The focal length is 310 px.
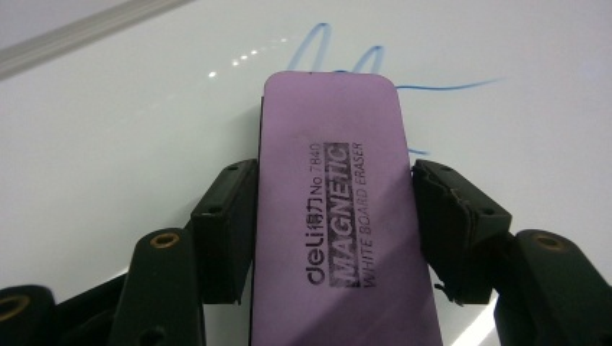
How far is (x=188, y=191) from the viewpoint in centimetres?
12.7

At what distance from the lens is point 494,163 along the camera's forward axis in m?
0.14

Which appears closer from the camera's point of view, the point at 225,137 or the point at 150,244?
the point at 150,244

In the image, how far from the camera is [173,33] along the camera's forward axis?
0.536 feet

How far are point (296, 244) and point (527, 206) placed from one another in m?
0.11

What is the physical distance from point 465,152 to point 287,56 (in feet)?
0.32

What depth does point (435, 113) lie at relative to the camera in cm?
15.2

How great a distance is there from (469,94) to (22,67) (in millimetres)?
219

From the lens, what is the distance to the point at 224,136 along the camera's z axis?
0.456 ft

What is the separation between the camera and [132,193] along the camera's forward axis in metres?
0.13

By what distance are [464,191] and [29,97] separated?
0.18 metres

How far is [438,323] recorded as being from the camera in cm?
7.5

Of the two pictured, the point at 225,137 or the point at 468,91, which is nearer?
the point at 225,137

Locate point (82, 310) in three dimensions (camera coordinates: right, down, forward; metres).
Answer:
(-0.043, 0.027, 0.060)

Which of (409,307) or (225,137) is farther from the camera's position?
(225,137)

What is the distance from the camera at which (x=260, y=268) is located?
79mm

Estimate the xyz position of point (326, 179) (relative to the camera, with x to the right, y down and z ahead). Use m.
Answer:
(0.006, 0.002, 0.090)

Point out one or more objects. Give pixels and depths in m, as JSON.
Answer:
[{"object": "purple whiteboard eraser", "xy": [339, 209], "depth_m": 0.086}]
